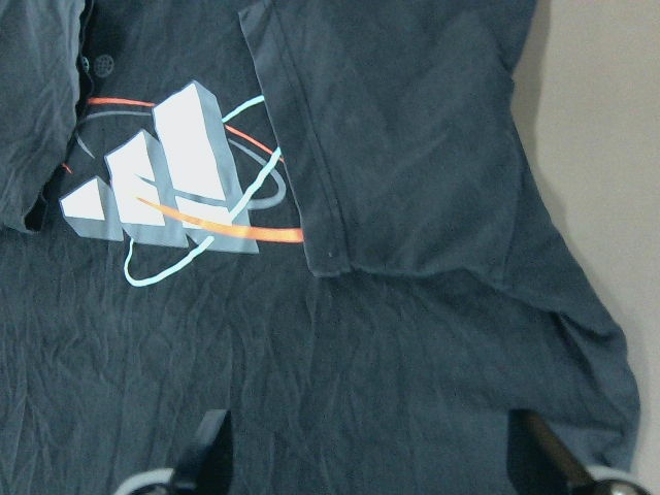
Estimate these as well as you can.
Distance from point [469, 159] to point [461, 392]?
(a) 13.5 centimetres
(b) 21.2 centimetres
(c) 33.2 centimetres
a
what is distance of point [389, 361] to the camera
(a) 9.3 centimetres
(b) 16.5 centimetres
(c) 29.4 centimetres
c
With point [469, 159] as zero, what's the depth of point [256, 144]?
(a) 6.8 centimetres
(b) 4.0 centimetres
a
